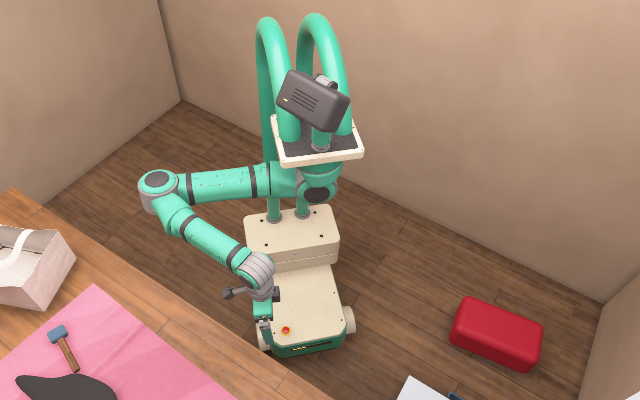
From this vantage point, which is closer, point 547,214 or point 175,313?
point 175,313

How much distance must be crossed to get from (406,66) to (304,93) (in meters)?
1.342

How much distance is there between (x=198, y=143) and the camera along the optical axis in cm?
321.4

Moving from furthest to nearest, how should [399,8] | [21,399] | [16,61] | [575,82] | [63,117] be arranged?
[63,117] → [16,61] → [399,8] → [575,82] → [21,399]

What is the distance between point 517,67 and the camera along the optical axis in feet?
6.418

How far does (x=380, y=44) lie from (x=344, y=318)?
51.14 inches

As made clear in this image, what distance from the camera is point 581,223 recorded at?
229.1cm

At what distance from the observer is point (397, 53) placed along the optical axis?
222.8 cm

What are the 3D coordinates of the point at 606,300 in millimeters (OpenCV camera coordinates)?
(1523, 534, 2527)

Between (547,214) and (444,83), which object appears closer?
(444,83)

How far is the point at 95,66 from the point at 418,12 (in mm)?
1839

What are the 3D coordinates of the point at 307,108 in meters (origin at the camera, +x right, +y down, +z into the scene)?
(-0.027, -0.201, 1.045)

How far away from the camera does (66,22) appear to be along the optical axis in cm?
245.0

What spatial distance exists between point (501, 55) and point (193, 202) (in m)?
1.409

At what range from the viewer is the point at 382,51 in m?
2.266

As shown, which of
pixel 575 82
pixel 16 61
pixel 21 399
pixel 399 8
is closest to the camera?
pixel 21 399

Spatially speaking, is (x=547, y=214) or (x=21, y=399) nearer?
(x=21, y=399)

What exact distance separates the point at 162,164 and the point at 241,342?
71.59 inches

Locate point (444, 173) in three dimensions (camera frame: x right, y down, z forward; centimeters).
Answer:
(67.1, -14.3, 256.4)

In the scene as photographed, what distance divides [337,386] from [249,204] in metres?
1.195

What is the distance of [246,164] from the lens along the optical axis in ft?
10.199

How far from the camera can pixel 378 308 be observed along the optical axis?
2493 mm

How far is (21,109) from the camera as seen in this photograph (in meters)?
2.449
